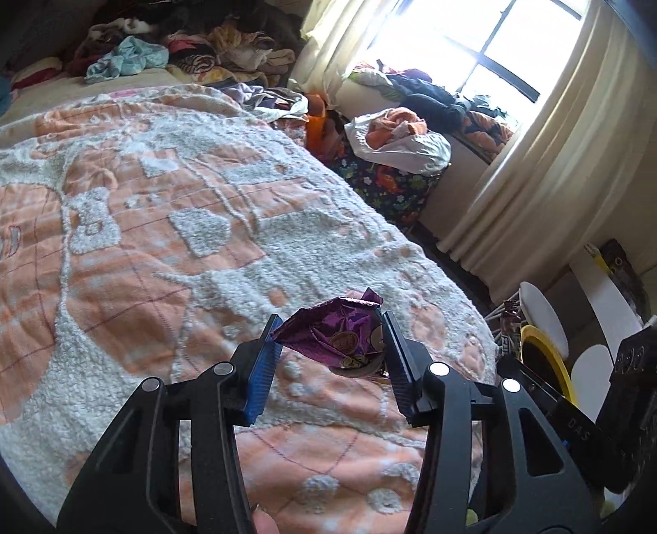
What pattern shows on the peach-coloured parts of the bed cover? A plaid check pattern
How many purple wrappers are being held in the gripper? There is one purple wrapper in the gripper.
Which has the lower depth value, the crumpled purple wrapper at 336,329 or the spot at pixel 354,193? the crumpled purple wrapper at 336,329
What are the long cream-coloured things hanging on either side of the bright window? They are curtains.
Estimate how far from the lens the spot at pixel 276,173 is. 11.8 inches
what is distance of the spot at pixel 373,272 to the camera 10.4 inches
